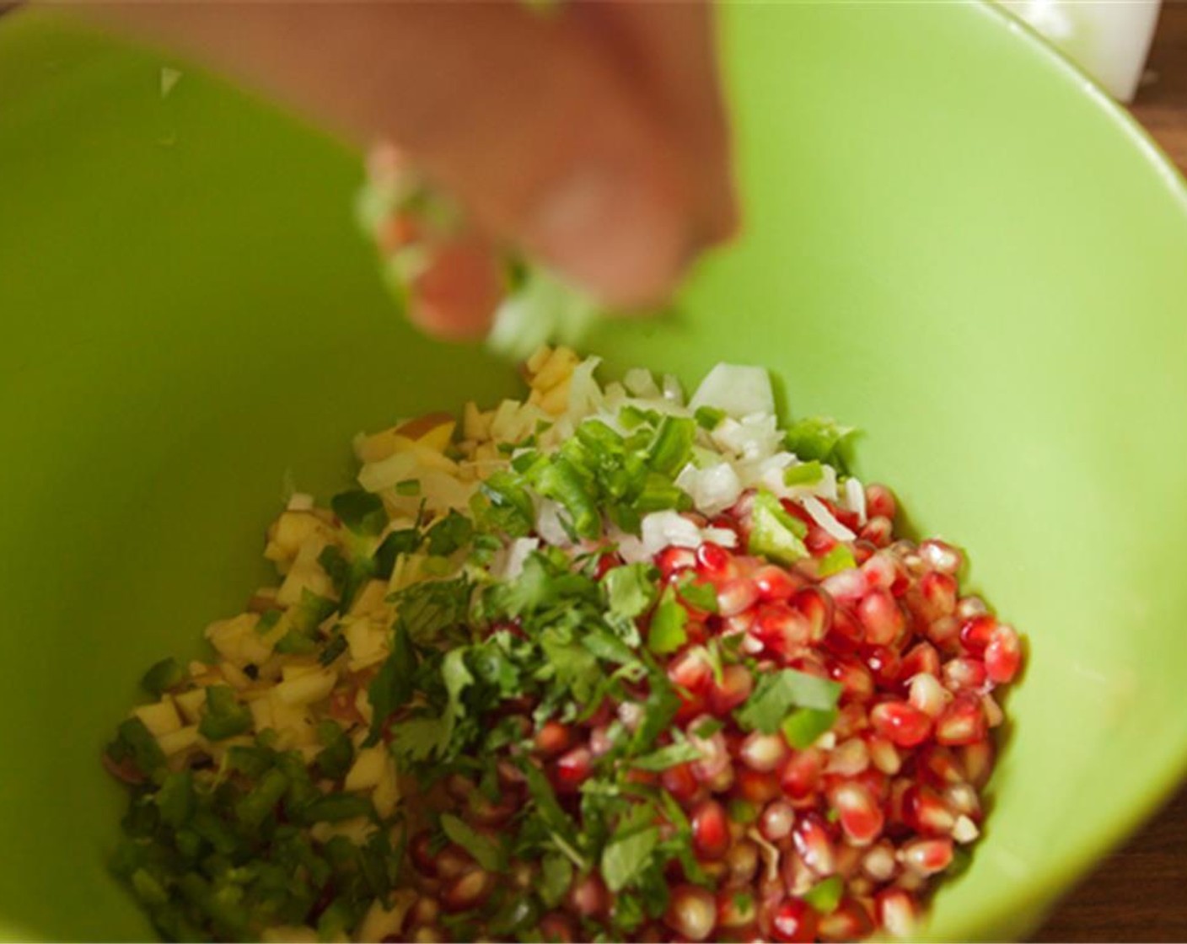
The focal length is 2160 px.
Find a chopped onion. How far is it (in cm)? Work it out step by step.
Pixel: (736, 391)
Endpoints: (697, 388), (774, 394)
Apparent size = √((774 - 697)² + (394 - 388)²) = 77 px
True size ≈ 1.3 cm
Depth = focal length × true size / apparent size = 2160 × 1.3 / 77 = 36.5 cm
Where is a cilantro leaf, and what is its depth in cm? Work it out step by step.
Pixel: (785, 699)
Endpoints: (733, 716), (835, 682)
Apparent size = √((835 - 733)² + (716 - 682)²) = 108 px
True size ≈ 1.6 cm
Depth = focal length × true size / apparent size = 2160 × 1.6 / 108 = 32.0 cm
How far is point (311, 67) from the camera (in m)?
0.20
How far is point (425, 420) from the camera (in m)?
0.38
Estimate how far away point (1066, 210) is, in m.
0.33
